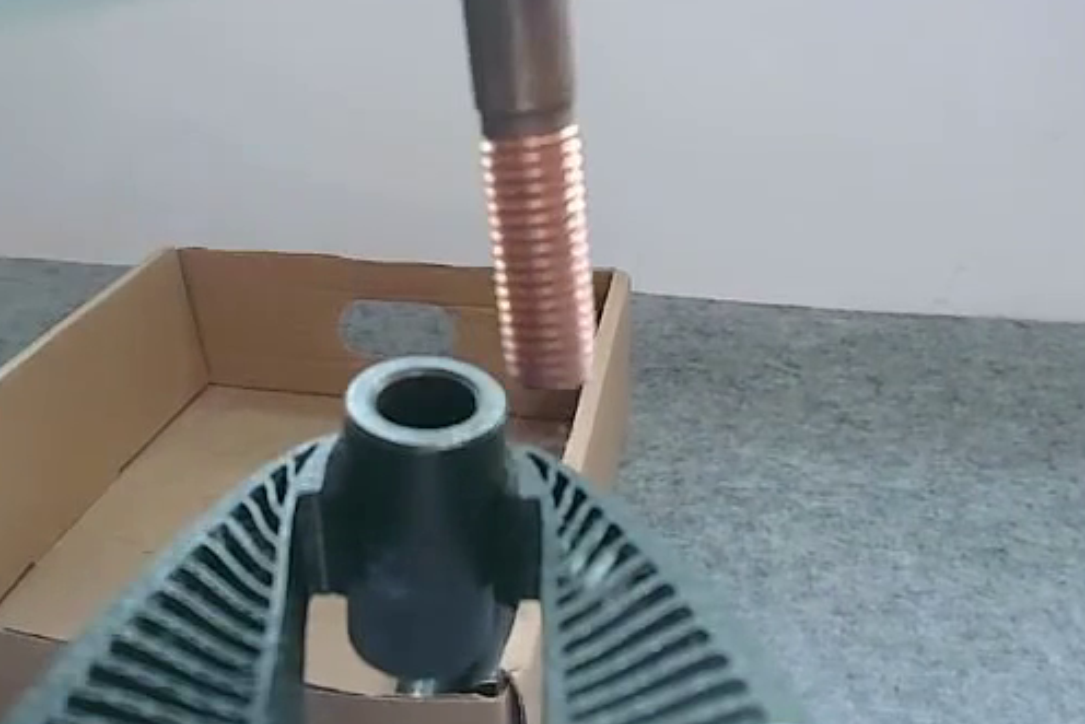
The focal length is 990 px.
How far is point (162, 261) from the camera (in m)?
0.393
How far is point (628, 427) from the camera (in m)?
0.378
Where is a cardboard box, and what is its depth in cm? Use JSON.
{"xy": [86, 458], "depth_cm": 34.2}
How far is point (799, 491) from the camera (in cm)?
34.0
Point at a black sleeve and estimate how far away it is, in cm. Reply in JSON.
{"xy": [423, 504], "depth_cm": 10.7}
